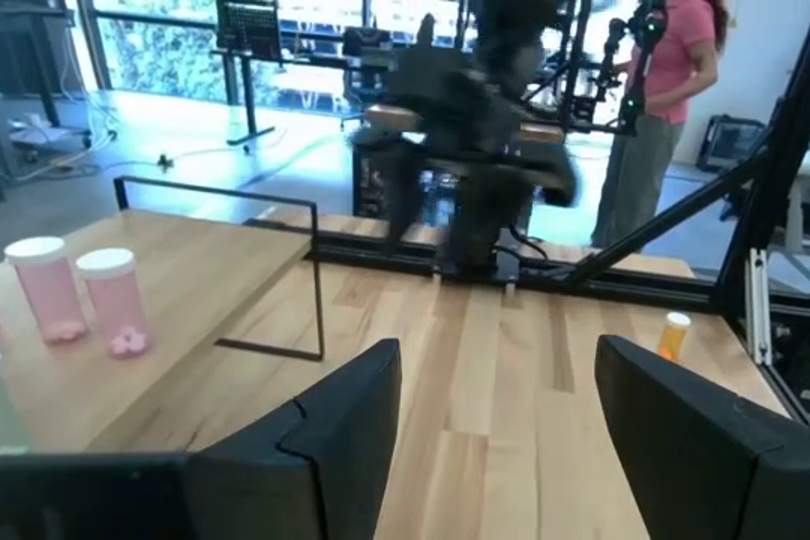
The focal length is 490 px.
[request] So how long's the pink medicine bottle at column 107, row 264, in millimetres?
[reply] 66 mm.
